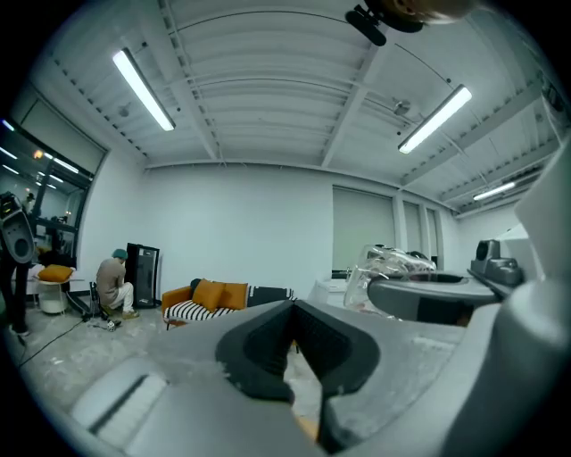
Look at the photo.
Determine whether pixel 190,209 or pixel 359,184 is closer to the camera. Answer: pixel 190,209
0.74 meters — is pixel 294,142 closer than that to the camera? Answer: no
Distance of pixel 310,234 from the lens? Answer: 2.03 meters
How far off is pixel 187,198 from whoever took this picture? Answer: 1.97 meters
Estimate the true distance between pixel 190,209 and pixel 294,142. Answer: 1.99 meters
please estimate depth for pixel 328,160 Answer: 1.88 meters
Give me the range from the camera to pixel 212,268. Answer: 1.83 meters
